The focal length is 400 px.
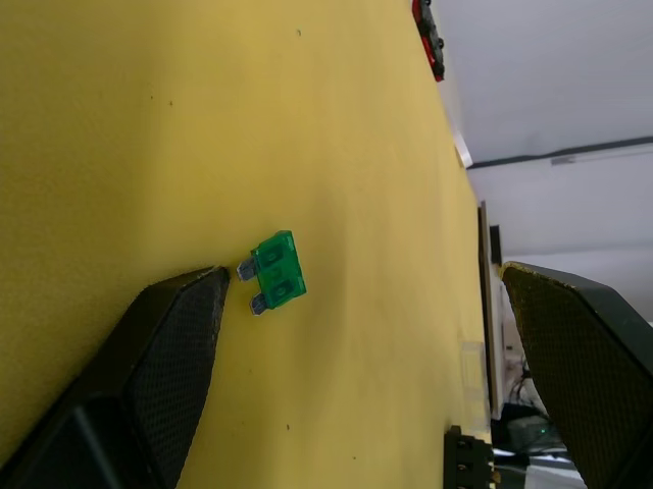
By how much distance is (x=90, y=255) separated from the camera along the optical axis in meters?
0.072

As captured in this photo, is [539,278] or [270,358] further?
[270,358]

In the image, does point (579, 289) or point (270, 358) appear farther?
point (270, 358)

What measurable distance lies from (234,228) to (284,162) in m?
0.037

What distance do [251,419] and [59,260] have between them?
0.061m

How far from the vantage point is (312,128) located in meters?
0.156

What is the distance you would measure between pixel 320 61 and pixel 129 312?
0.137m

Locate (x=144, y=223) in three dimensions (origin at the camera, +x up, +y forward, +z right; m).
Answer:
(0.004, 0.083, -0.038)

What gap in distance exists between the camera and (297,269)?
10.9 centimetres

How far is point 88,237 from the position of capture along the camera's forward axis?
2.85 inches

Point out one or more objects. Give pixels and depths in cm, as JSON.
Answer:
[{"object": "green fuse", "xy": [279, 272], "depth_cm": 10.7}]

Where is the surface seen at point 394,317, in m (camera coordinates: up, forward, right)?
(-0.040, 0.220, 0.037)

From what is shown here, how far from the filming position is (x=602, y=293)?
0.071 meters

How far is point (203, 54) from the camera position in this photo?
10.5 cm

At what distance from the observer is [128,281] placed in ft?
0.255

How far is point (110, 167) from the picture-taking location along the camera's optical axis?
7.8 centimetres
